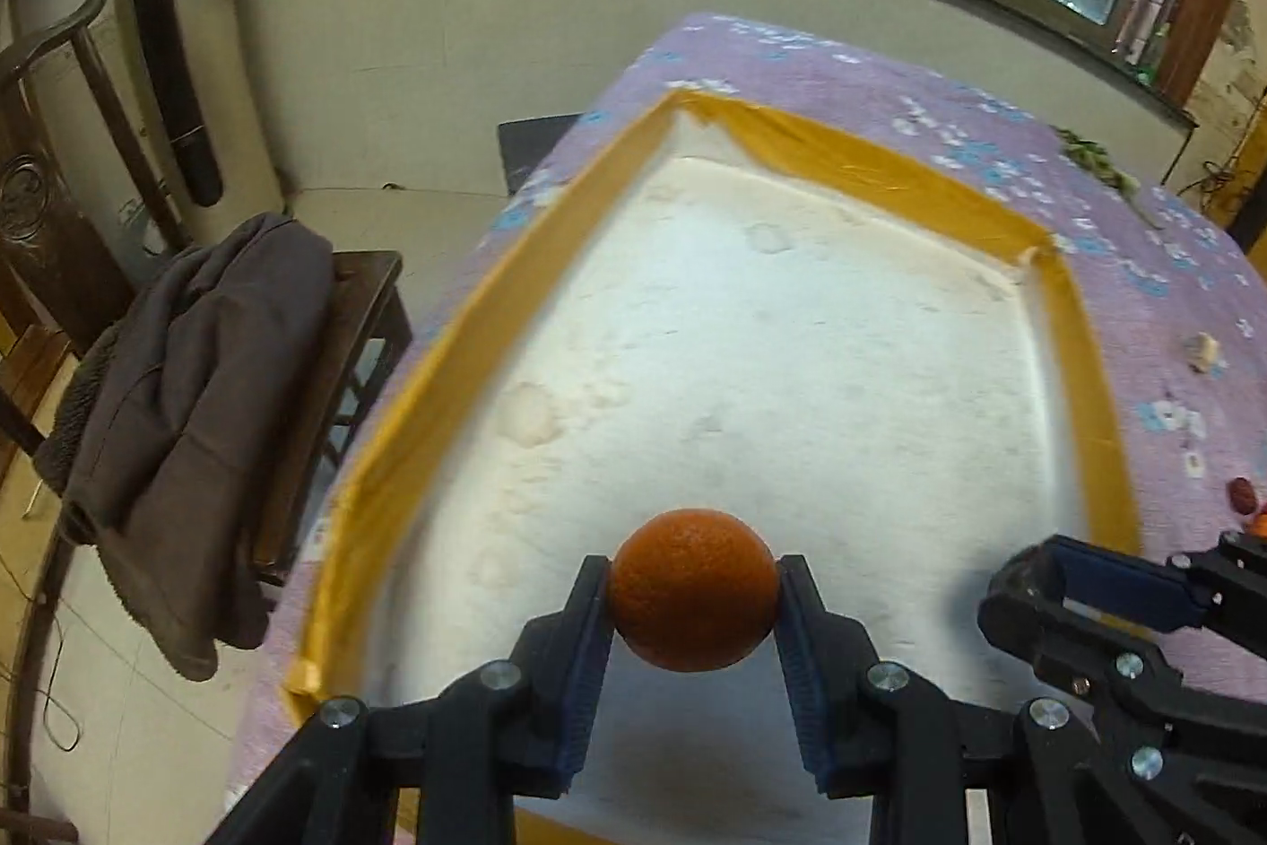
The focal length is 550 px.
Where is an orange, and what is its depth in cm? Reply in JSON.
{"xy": [691, 580], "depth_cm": 10.2}
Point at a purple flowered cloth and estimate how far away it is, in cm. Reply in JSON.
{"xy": [767, 63], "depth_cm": 41.5}
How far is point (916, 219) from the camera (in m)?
0.28
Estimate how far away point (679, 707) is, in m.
0.13
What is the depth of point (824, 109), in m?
0.38
